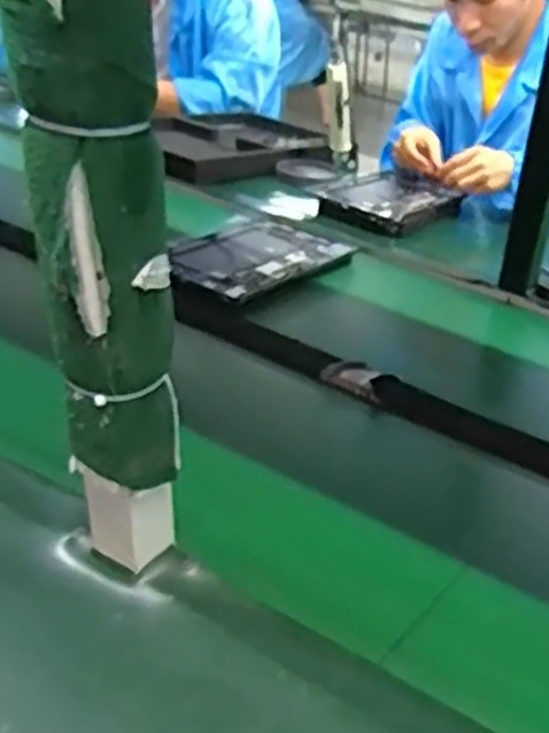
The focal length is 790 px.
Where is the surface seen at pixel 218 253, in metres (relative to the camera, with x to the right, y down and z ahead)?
(-0.066, -0.142, 1.118)

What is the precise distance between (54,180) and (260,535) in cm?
31.9

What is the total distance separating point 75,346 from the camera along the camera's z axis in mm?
476

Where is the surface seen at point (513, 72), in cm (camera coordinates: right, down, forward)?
(42.0, -49.6, 141.9)

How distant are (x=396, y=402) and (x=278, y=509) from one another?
8.74 inches

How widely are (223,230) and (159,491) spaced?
675mm

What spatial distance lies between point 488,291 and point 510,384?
4.98 inches

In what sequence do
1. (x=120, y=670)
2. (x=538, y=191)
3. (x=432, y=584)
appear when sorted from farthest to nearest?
(x=538, y=191), (x=432, y=584), (x=120, y=670)

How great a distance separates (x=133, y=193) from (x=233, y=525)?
30.1 centimetres

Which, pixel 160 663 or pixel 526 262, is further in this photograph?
pixel 526 262

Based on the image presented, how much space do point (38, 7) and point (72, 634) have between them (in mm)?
357

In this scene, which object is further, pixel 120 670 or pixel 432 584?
pixel 432 584

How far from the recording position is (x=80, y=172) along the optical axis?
1.410 feet

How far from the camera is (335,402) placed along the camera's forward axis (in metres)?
0.832

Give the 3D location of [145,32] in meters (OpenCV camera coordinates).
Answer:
(-0.056, -0.150, 0.414)

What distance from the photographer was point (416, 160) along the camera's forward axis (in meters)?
1.383

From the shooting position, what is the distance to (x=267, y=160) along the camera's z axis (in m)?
1.437

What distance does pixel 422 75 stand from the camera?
1.565m

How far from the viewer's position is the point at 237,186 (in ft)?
4.514

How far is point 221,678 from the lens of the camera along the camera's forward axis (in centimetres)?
49.0

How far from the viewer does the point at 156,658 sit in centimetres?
50.8

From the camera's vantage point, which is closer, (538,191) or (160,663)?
(160,663)

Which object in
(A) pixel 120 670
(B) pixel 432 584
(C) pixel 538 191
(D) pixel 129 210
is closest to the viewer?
(D) pixel 129 210
